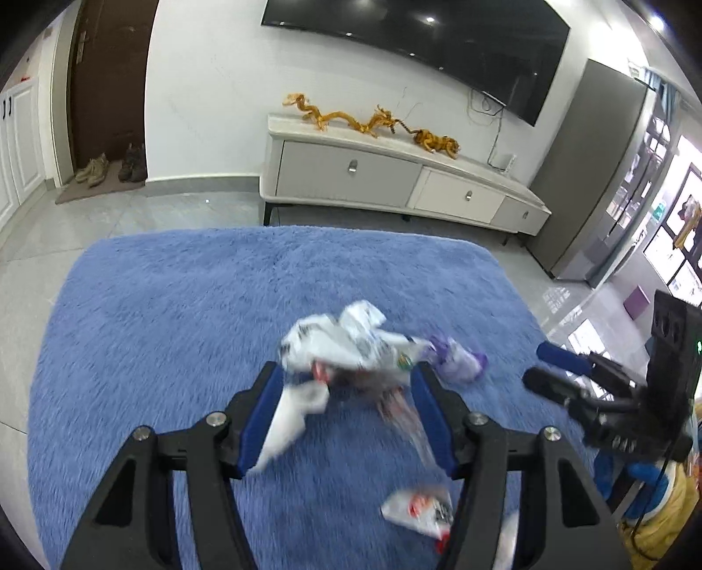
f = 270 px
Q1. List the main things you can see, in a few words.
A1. Television, cabinet, golden dragon ornament, shoes, rug, plastic packaging, robot grippers

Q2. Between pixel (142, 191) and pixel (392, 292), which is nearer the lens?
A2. pixel (392, 292)

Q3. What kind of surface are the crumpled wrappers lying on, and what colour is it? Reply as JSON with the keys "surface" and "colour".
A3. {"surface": "fluffy rug", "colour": "blue"}

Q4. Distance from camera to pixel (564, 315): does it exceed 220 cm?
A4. no

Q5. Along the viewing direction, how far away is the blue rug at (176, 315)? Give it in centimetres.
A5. 19.4 cm

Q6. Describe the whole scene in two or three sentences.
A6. A robot gripper with two blue-padded fingers reaches over a fluffy blue rug, where crumpled plastic wrappers and a white item are lying. Behind the rug, a low cabinet with a golden dragon ornament on top stands against a white wall under a large television. Shoes sit by a dark brown door on the left, and another robotic gripper is visible on the right.

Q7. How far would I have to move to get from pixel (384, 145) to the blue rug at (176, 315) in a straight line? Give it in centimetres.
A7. 101.3 cm

